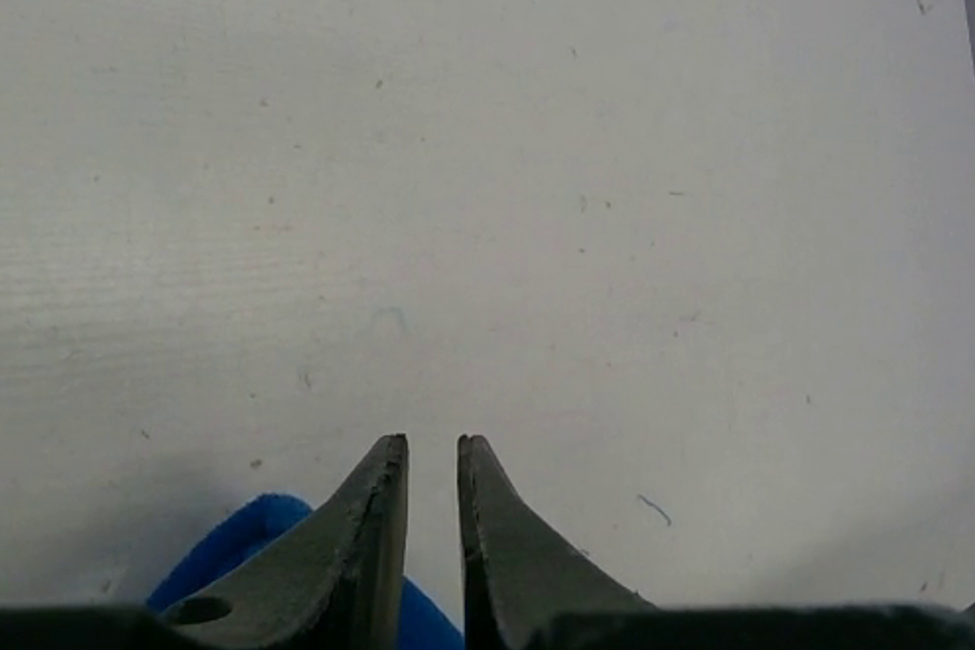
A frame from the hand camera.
How far in front of the end effector tip, along its axis, is the blue towel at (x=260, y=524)? (in inches)
Answer:
0.9
aim check on the blue towel, tolerance 1.5 in
Yes or no?
Answer:
no
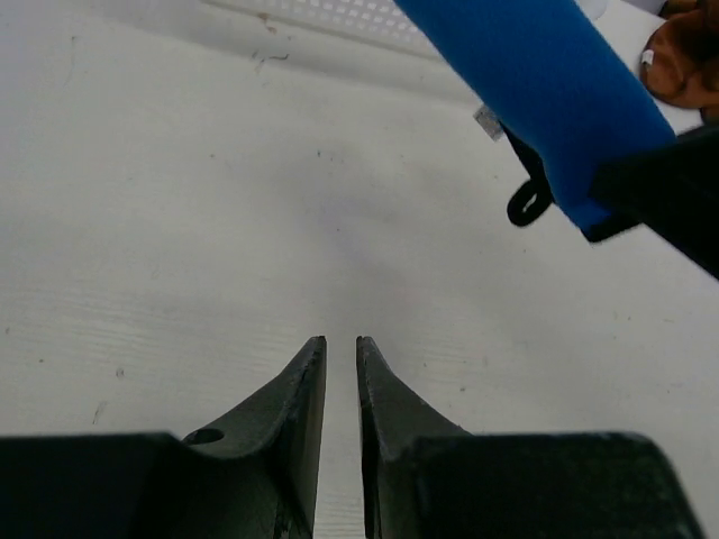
How far in front of the end effector tip, along its axis, is the blue towel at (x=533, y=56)? (in inches)
Answer:
3.9
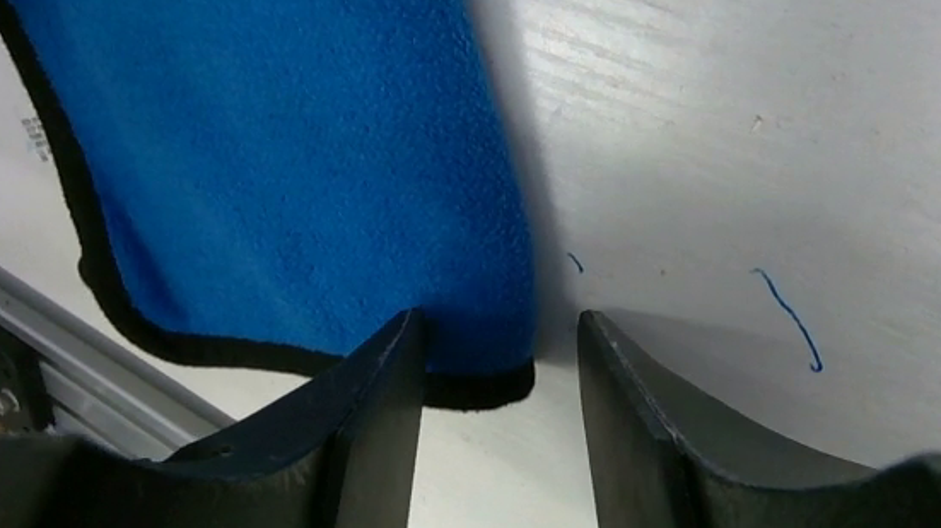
How far in front of the end effector tip, along its axis, is the blue towel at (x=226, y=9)? (in inches)
Answer:
1.9
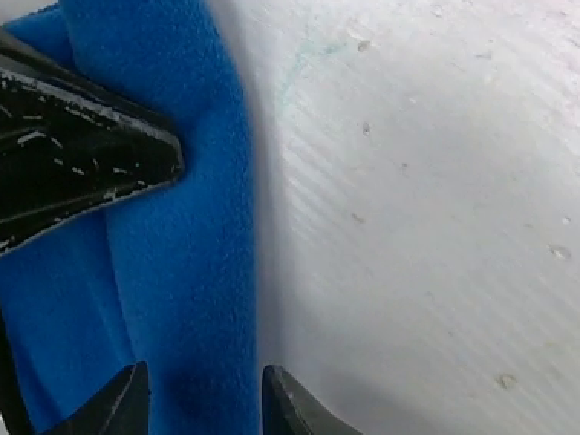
How far in front of the end effector tip, along its axis, is the blue towel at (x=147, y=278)? (in inches)
Answer:
1.2
